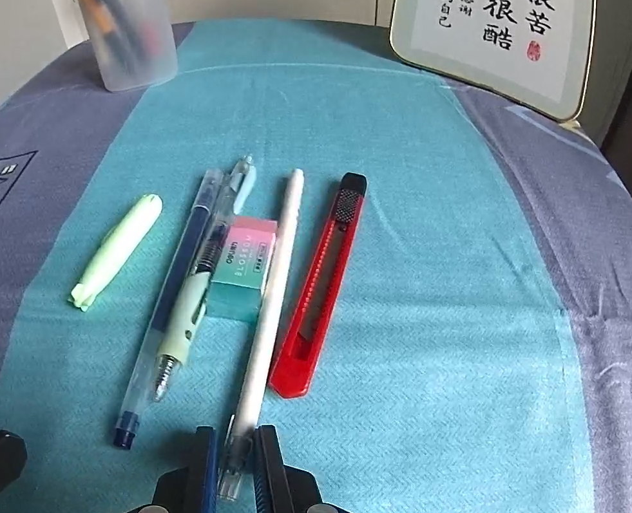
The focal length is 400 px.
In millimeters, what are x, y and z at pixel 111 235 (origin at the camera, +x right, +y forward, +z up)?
(-88, 158, 12)

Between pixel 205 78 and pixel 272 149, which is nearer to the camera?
pixel 272 149

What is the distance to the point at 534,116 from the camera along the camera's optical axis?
0.308 m

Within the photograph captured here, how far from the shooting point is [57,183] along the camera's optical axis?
20.1 cm

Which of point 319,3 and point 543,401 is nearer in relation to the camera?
point 543,401

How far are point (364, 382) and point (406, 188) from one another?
11.5 centimetres

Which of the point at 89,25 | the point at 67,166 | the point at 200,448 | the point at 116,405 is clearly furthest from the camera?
the point at 89,25

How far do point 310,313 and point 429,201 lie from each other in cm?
10.0

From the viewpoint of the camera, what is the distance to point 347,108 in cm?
26.6

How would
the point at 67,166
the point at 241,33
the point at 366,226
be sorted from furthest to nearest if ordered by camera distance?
the point at 241,33 > the point at 67,166 > the point at 366,226

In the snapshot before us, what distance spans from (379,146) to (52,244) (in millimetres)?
191

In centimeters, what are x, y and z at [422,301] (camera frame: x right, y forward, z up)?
(4.4, 16.0, -1.7)

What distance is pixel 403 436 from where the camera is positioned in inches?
4.82

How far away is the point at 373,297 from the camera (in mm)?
159

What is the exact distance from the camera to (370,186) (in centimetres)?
20.8

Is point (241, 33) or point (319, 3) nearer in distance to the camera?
point (241, 33)

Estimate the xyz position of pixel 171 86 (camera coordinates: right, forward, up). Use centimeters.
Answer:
(-10.8, 28.7, 14.3)

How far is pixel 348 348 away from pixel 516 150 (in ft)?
0.703

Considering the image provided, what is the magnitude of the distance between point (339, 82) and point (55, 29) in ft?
1.936

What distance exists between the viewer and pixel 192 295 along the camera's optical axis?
14.0 centimetres

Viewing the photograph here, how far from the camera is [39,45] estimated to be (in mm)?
539

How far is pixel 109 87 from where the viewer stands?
0.284 m

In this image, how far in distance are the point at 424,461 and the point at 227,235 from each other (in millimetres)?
116
